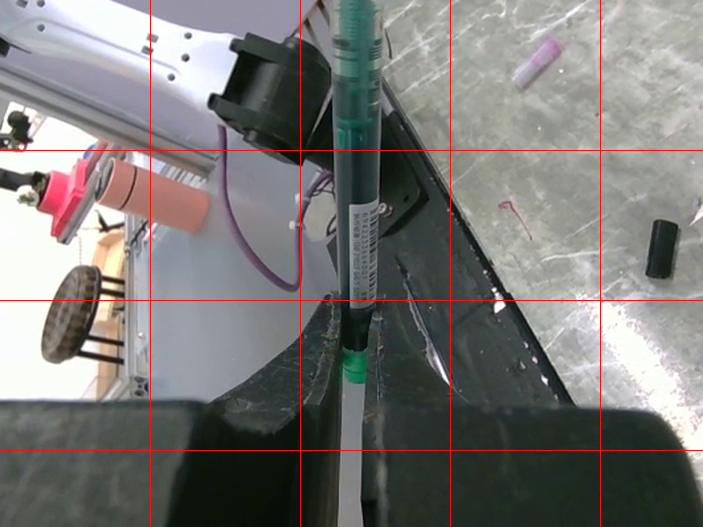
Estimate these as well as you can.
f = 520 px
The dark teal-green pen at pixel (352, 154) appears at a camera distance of 10.7 centimetres.
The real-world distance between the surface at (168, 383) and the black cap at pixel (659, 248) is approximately 59.4 centimetres.
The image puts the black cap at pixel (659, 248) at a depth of 27.1 centimetres.
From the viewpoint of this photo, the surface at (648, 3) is 31.9 centimetres away.
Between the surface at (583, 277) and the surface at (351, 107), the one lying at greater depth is the surface at (583, 277).
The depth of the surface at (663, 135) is 29.1 centimetres.
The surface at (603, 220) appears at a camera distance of 30.5 centimetres.
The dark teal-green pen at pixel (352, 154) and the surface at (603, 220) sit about 25.0 centimetres from each other.
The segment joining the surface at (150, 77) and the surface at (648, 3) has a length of 35.5 centimetres.
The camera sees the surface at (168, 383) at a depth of 68.1 centimetres.
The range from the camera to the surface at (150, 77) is 39.6 centimetres.
